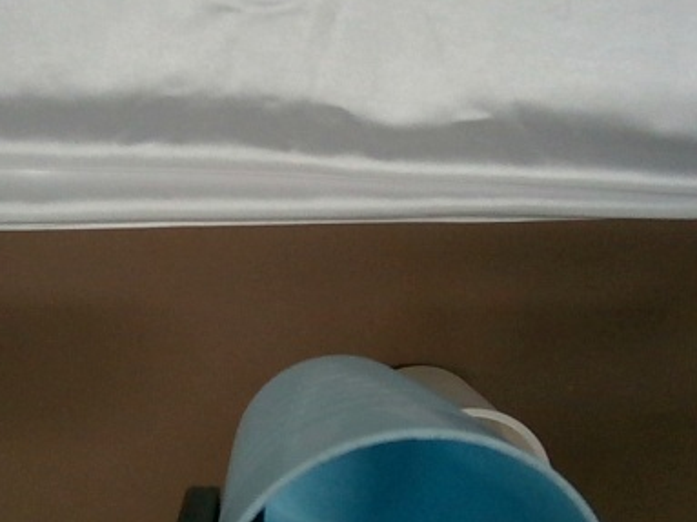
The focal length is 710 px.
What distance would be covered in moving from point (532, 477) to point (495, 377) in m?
0.286

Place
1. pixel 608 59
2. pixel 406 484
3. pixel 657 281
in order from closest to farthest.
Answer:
pixel 406 484, pixel 608 59, pixel 657 281

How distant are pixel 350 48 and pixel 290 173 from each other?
0.242 feet

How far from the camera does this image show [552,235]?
0.431 m

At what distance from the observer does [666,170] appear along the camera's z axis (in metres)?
0.431

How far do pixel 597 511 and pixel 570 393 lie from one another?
0.285 ft

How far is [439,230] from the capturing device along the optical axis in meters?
0.416

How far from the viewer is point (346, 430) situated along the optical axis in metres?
0.135

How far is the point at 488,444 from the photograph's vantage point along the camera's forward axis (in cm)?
13.2

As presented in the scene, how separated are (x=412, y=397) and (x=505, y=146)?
0.877 feet

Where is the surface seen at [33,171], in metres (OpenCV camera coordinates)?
(-0.165, -0.047, 0.355)

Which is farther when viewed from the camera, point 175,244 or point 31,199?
point 175,244

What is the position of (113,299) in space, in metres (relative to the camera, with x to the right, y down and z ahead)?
(-0.132, 0.021, 0.383)

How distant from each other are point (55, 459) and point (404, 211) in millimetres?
247

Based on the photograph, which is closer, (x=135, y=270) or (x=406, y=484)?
(x=406, y=484)

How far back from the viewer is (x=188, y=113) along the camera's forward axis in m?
0.368

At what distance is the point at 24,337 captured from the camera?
376mm

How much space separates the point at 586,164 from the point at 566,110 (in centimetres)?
3.3

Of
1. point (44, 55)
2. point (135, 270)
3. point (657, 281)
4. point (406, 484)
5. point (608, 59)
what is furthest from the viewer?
point (657, 281)

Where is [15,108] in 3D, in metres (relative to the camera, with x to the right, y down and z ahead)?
(-0.172, -0.079, 0.349)

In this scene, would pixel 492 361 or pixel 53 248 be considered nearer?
pixel 53 248

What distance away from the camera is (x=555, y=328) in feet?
1.450

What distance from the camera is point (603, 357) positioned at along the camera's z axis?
17.80 inches
